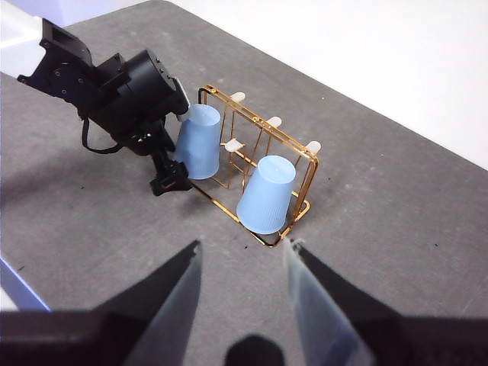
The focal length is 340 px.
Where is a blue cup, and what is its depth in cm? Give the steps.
Position in the image: (263, 203)
Edges: (253, 231), (286, 159)
Apparent size = sqrt((286 - 253)^2 + (231 - 159)^2) = 79 px
True size: about 12.5 cm
Distance = focal length * true size / apparent size = 340 * 12.5 / 79 = 53.8 cm
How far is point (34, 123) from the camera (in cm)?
66.6
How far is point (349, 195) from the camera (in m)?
0.668
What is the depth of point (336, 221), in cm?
62.5
